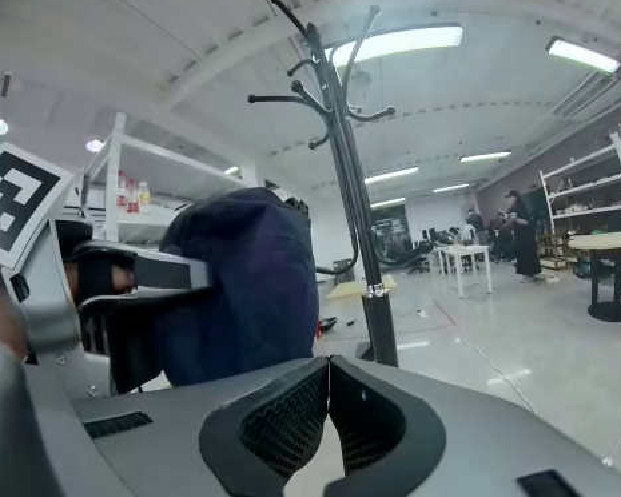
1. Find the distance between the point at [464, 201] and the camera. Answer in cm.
Depth: 443 cm.
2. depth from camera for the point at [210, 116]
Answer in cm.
Roughly 195 cm.
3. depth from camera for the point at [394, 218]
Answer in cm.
I'd say 477 cm.
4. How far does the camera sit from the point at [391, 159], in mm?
Maybe 3766 mm.
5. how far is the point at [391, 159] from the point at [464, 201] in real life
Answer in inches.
Around 100 in, point to point.
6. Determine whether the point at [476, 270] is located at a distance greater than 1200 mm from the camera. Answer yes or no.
Yes.
